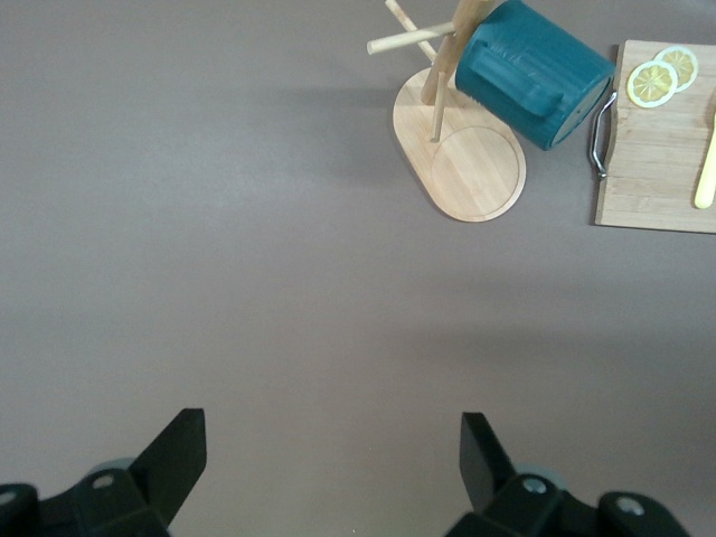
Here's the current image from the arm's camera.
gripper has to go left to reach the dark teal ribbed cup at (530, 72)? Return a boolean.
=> false
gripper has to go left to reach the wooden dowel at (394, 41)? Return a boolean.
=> false
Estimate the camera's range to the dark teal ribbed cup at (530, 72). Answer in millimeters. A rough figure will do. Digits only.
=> 316
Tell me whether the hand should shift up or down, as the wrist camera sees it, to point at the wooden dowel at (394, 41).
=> up
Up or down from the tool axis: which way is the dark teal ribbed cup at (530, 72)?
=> up
